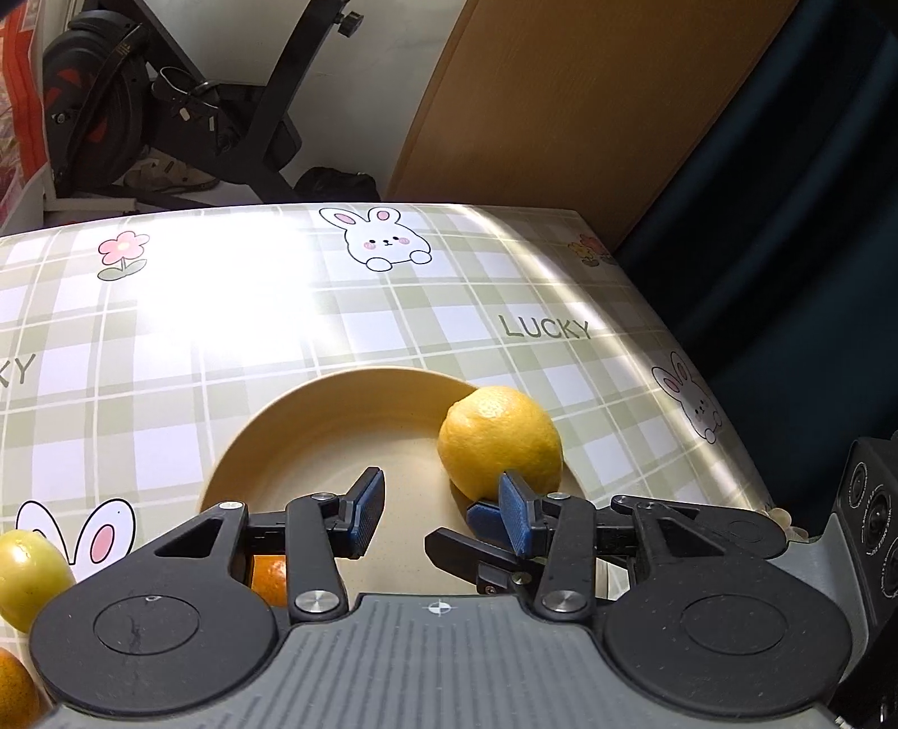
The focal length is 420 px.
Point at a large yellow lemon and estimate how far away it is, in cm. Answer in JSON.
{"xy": [500, 437], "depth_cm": 17.8}
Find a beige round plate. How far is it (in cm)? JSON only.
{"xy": [291, 443], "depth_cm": 18.3}
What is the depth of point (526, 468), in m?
0.18
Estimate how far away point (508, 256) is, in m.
0.36
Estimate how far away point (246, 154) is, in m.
0.72
